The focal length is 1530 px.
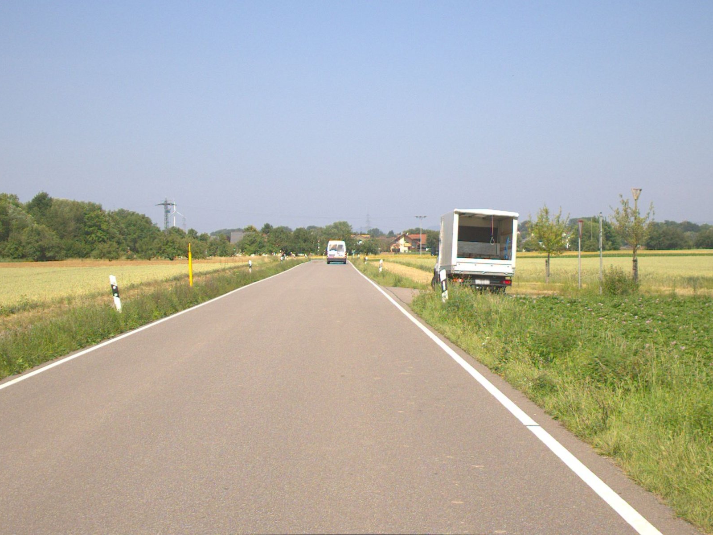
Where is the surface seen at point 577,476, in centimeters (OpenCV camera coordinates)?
(144, 136, 1000)

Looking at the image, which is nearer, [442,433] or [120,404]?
[442,433]

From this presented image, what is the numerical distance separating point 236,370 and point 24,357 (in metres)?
2.93

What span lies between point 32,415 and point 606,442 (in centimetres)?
548

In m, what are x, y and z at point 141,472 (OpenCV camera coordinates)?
(-1.43, 1.35, 10.15)

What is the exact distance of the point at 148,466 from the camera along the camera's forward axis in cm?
1049

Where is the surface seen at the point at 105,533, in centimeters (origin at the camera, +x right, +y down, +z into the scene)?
(-132, 139, 806)

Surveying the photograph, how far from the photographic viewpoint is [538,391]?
51.0ft

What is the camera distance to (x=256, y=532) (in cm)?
807

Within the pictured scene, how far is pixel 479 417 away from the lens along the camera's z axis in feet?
44.0

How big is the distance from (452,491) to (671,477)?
137cm

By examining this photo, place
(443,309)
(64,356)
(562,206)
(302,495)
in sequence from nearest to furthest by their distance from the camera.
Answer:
(302,495)
(64,356)
(443,309)
(562,206)

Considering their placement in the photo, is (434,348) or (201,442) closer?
(201,442)

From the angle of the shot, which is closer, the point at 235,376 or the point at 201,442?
the point at 201,442

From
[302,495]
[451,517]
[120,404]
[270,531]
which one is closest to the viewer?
[270,531]

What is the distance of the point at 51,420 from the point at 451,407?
3622 millimetres

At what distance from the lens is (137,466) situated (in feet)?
34.5

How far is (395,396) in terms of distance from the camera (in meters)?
15.1

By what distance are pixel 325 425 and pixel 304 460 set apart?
1.92m

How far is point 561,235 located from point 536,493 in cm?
6121

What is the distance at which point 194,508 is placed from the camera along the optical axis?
28.3ft

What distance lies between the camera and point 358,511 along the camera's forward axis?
862 centimetres

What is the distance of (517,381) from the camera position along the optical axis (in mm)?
17006
